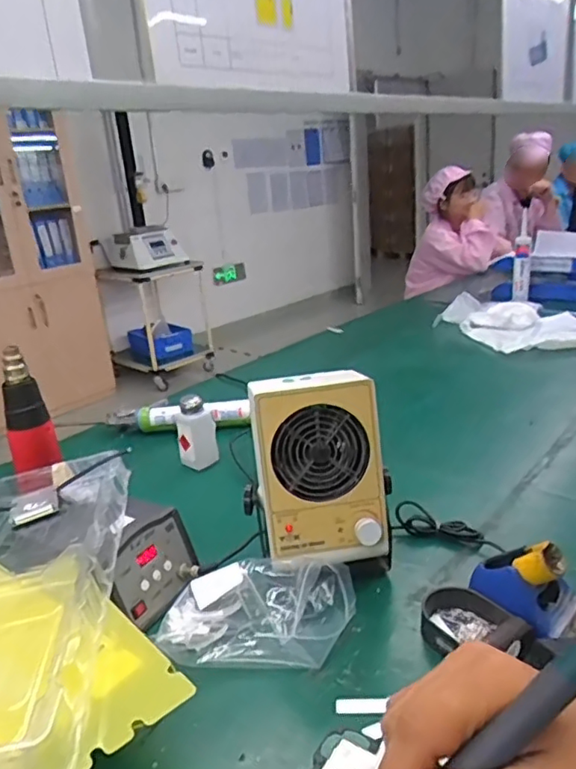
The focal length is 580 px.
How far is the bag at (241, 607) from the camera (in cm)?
63.9
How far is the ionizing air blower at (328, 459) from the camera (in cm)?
70.4
